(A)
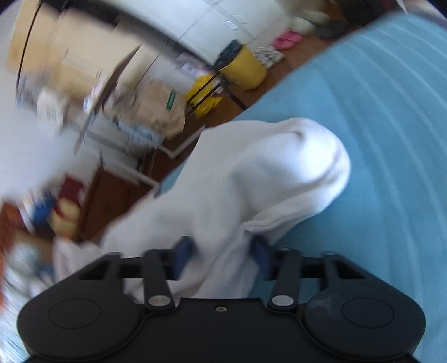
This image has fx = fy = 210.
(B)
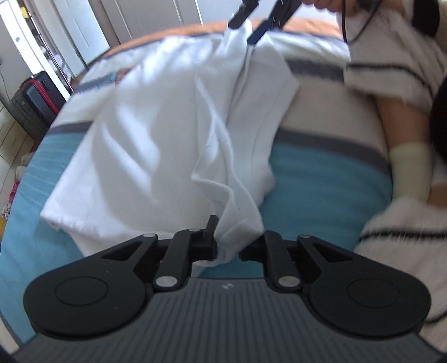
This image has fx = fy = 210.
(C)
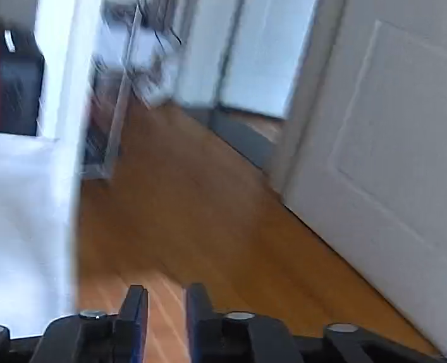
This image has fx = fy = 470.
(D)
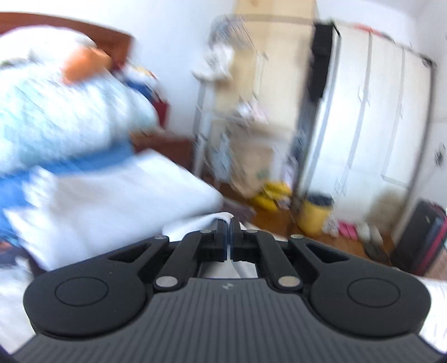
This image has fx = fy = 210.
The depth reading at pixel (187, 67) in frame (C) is 96.6 inches.
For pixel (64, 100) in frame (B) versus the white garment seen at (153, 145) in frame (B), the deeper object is pixel (64, 100) in frame (B).
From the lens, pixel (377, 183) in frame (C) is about 55.7 inches away.
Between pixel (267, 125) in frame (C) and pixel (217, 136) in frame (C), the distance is 15.8 inches.
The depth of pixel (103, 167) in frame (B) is 10.4 inches.
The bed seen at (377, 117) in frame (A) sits 4.3 inches from the camera.
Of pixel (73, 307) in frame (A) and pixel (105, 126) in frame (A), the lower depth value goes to pixel (73, 307) in frame (A).
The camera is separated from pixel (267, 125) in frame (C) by 99.9 inches.
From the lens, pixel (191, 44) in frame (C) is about 94.7 inches away.
